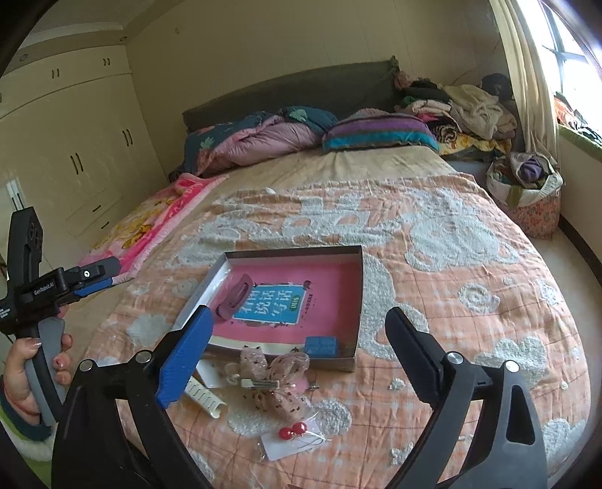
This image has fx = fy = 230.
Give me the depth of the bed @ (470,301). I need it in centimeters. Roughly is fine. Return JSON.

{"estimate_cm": 28}

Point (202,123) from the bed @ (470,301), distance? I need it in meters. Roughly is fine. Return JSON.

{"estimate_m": 2.48}

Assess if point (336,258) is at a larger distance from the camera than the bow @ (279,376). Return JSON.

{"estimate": true}

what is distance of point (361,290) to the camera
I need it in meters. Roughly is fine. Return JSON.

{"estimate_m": 0.33}

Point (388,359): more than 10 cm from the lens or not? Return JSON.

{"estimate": true}

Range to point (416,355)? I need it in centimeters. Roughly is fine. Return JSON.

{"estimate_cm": 8}

